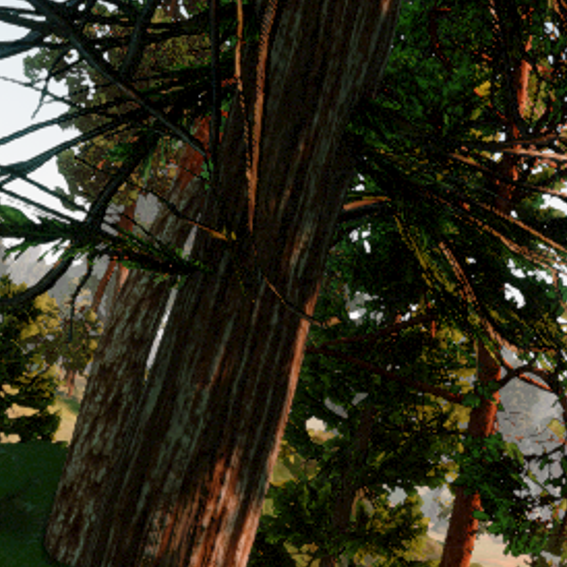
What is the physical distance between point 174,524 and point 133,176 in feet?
163

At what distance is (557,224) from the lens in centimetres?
1077

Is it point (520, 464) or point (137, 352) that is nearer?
point (520, 464)

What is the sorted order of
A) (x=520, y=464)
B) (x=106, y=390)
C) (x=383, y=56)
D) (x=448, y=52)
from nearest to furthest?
(x=383, y=56) < (x=520, y=464) < (x=448, y=52) < (x=106, y=390)

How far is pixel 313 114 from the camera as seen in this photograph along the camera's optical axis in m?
6.28

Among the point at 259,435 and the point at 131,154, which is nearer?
the point at 259,435

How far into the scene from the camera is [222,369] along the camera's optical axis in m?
5.73

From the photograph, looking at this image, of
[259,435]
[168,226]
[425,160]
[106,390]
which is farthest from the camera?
[168,226]

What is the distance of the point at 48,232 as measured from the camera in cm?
550

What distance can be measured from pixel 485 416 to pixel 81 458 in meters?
11.6

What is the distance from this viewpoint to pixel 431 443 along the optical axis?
674 inches

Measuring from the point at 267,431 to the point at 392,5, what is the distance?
416 centimetres

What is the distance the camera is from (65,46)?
5235mm

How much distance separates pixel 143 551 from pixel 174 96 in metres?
4.36

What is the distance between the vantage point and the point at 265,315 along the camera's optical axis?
592 cm

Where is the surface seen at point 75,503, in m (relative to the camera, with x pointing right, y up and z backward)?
(-5.77, -6.25, -18.33)

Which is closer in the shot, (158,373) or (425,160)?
(158,373)

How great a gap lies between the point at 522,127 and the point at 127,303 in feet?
42.6

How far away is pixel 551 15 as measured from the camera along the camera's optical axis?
1086 centimetres

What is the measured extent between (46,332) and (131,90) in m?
48.3

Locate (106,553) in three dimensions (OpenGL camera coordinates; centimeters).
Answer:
(-150, -231, -545)

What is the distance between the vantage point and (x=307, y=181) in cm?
623

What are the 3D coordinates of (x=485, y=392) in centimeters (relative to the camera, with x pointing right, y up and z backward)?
(338, -183, -1062)
